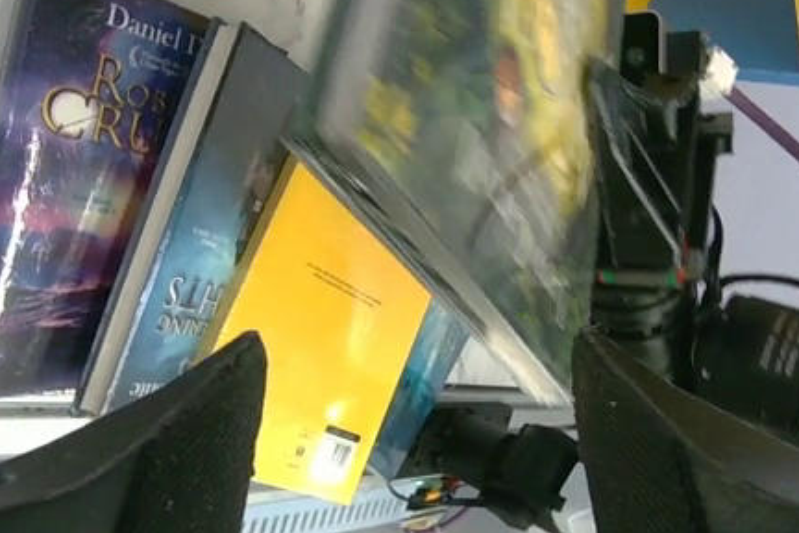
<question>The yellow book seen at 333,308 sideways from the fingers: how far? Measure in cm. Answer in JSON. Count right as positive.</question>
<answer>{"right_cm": -5.3}</answer>
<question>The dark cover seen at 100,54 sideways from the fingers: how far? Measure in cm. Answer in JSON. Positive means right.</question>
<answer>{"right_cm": -15.7}</answer>
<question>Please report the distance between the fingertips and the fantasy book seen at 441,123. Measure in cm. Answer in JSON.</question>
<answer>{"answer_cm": 4.6}</answer>
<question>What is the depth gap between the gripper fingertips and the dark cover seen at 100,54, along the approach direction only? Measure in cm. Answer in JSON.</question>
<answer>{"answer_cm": 22.4}</answer>
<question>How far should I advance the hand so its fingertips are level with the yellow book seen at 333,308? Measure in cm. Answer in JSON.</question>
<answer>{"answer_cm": 18.6}</answer>
